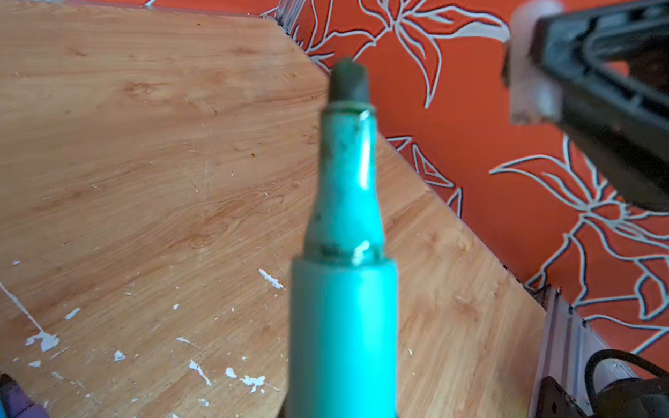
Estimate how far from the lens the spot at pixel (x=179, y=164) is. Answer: The spot at pixel (x=179, y=164) has a depth from the camera of 37.7 cm.
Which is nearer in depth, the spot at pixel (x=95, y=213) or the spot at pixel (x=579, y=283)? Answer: Between the spot at pixel (x=95, y=213) and the spot at pixel (x=579, y=283), the one closer to the camera is the spot at pixel (x=95, y=213).
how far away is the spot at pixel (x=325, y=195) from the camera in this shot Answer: As far as I can tell, the spot at pixel (x=325, y=195) is 4.7 cm from the camera.
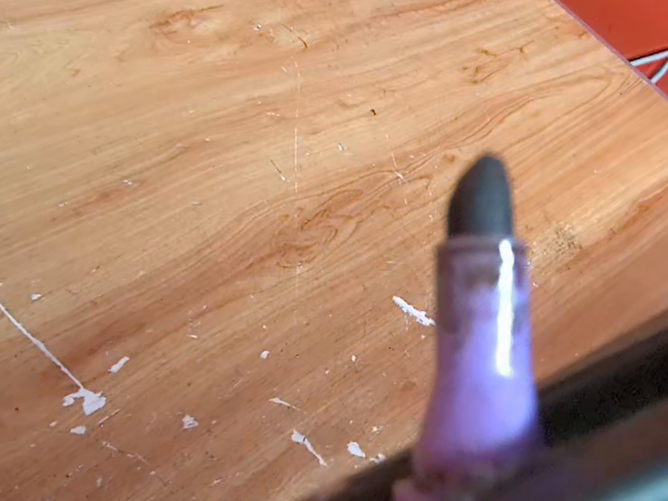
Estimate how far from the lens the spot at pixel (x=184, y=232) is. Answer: The spot at pixel (x=184, y=232) has a depth from the camera of 35.8 cm.
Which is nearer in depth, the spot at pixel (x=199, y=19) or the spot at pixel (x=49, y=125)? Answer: Between the spot at pixel (x=199, y=19) and the spot at pixel (x=49, y=125), the one closer to the camera is the spot at pixel (x=49, y=125).
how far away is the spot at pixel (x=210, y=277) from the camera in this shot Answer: As far as I can tell, the spot at pixel (x=210, y=277) is 34.2 cm from the camera.
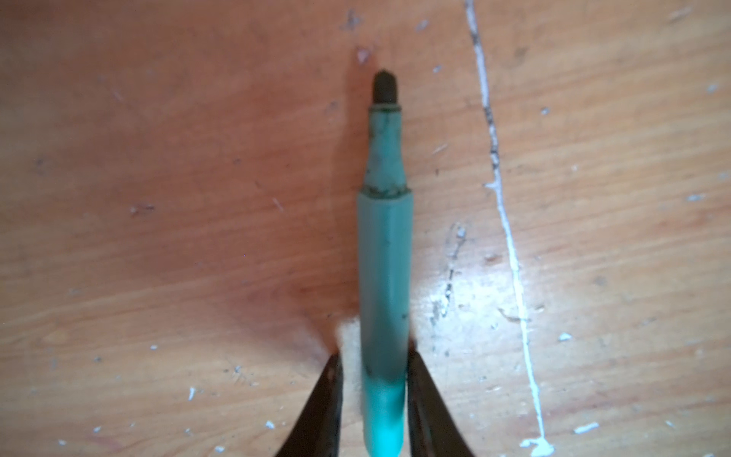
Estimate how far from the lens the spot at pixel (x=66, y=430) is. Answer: The spot at pixel (x=66, y=430) has a depth from the camera of 10.2 cm.
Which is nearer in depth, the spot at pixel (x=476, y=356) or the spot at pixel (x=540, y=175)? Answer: Between the spot at pixel (x=476, y=356) and the spot at pixel (x=540, y=175), the one closer to the camera is the spot at pixel (x=540, y=175).
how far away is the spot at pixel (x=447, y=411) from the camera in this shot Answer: As far as I can tell, the spot at pixel (x=447, y=411) is 6.6 cm from the camera.
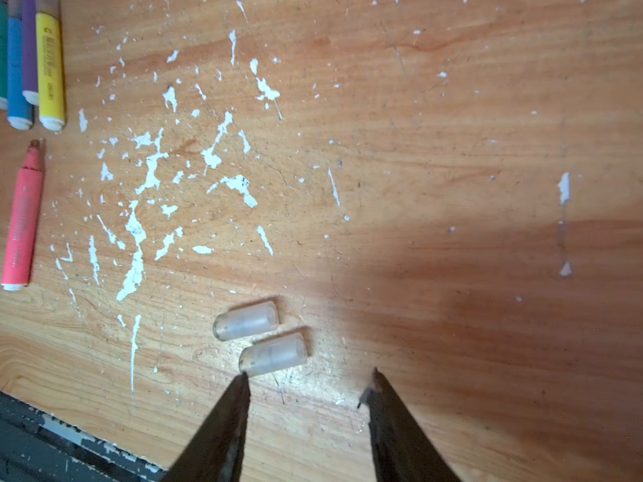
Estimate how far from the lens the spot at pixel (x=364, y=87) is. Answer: The spot at pixel (x=364, y=87) has a depth from the camera of 15.0 cm.
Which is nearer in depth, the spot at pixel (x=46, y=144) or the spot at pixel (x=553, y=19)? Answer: Between the spot at pixel (x=46, y=144) and the spot at pixel (x=553, y=19), the one closer to the camera is the spot at pixel (x=553, y=19).
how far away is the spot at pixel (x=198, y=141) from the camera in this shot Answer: As far as I can tell, the spot at pixel (x=198, y=141) is 18.2 cm from the camera.
